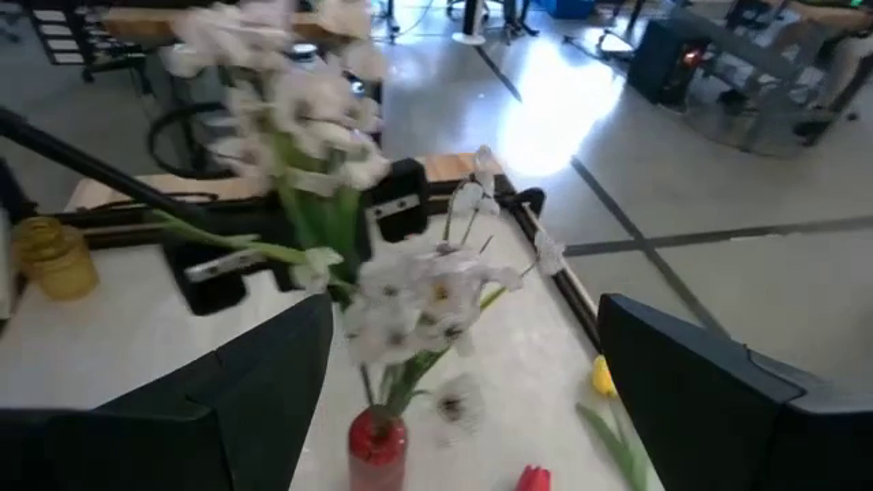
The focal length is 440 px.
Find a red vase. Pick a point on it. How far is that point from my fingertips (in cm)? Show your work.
Where the fingertips would meet: at (477, 317), depth ≈ 10.9 cm
Red vase: at (377, 443), depth ≈ 35.6 cm
Forward = object depth − fingertip depth = 35.6 − 10.9 = 24.7 cm
Right of the fingertips ≈ -5.7 cm
Down from the fingertips ≈ 14.5 cm
Straight-line distance = √(forward² + right² + down²) = √(24.7² + (-5.7)² + 14.5²) = 29.2 cm
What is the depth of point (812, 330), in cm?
179.4
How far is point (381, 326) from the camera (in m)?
0.235
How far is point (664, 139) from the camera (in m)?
2.955
